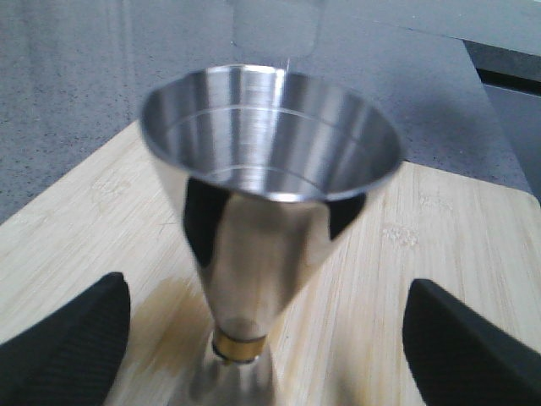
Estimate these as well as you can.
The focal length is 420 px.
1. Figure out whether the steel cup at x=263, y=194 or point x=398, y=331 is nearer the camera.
steel cup at x=263, y=194
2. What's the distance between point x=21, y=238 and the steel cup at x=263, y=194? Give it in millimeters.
178
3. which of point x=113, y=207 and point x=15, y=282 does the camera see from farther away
point x=113, y=207
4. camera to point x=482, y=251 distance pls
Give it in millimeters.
231
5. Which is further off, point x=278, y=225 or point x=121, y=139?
point x=121, y=139
